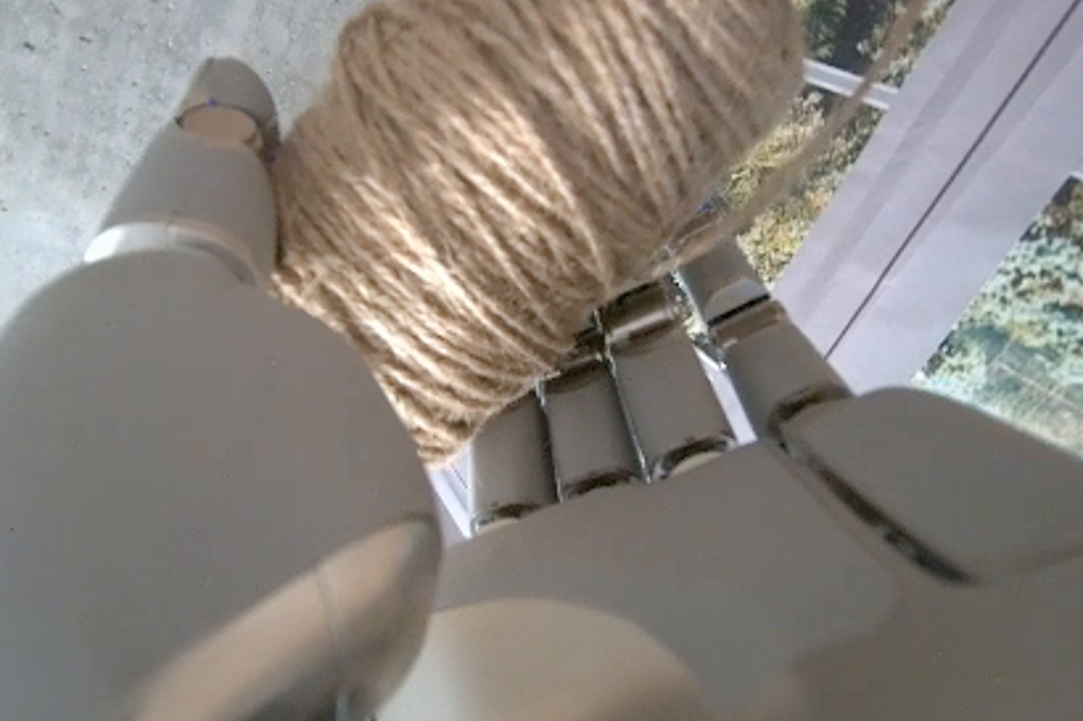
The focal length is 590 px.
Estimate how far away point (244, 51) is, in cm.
80.2
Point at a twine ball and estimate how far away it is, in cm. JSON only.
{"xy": [534, 112], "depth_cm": 8.6}
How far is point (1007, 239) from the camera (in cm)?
32.8
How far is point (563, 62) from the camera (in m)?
0.08
